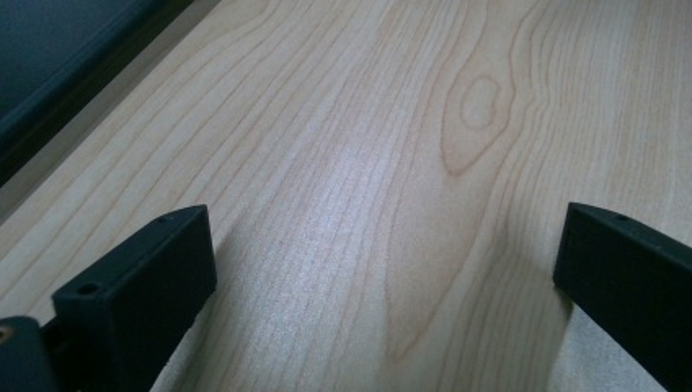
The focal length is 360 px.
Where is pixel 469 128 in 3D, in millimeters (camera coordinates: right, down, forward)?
(53, -29, 152)

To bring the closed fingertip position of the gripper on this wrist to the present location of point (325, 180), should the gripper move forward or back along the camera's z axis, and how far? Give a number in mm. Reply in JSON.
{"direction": "forward", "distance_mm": 28}

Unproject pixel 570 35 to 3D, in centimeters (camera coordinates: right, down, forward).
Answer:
(11.3, -8.1, 17.7)

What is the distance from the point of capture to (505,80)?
6.46 inches

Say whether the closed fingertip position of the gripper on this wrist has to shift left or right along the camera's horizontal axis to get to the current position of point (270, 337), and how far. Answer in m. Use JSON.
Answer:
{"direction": "left", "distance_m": 0.034}

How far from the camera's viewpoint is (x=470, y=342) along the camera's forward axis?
116 millimetres

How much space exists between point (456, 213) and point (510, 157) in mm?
36

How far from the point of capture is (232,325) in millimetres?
97

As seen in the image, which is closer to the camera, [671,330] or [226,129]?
[671,330]

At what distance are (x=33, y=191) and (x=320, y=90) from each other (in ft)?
0.409

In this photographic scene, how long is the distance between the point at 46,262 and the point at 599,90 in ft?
0.776

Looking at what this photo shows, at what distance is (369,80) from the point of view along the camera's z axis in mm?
164

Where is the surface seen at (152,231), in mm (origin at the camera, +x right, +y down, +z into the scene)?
(-43, 8, 77)

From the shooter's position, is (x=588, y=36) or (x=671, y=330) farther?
(x=588, y=36)

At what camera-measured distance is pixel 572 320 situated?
0.099m

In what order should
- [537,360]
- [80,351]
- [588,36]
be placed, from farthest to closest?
[588,36] → [537,360] → [80,351]

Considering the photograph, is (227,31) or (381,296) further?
(227,31)

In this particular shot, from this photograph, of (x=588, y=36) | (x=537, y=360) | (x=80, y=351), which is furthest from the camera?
(x=588, y=36)

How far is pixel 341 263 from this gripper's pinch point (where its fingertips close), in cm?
2.4

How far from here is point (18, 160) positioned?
145mm

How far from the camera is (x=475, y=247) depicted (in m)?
0.129

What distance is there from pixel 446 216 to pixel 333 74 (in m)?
0.084

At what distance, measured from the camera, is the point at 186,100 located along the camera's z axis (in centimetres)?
16.0

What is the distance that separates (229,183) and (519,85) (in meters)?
0.137

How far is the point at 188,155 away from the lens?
0.483 feet

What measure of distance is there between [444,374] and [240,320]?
6.6 cm

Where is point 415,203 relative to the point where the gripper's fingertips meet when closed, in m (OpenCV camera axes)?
(0.017, -0.005, 0.024)
